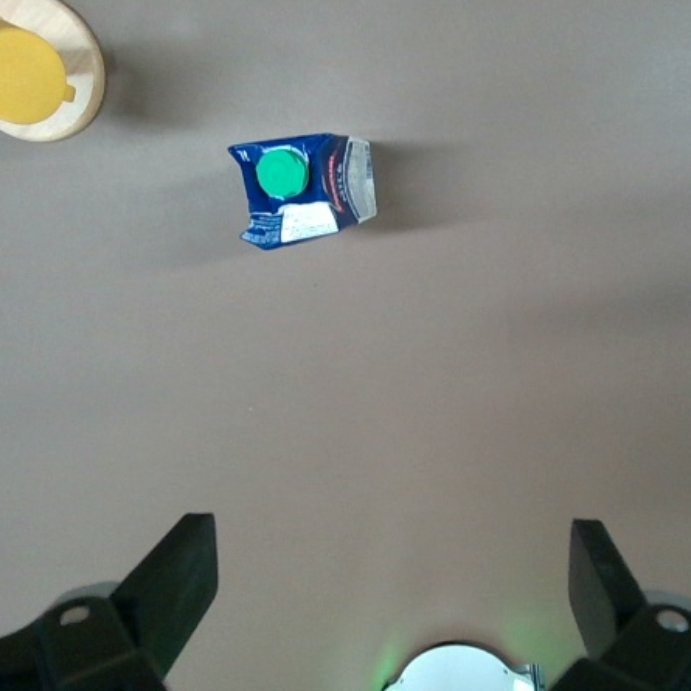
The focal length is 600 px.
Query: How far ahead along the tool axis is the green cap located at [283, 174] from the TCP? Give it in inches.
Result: 9.4 in
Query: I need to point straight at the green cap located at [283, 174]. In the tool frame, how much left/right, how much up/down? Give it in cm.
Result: left 8.7 cm and up 13.9 cm
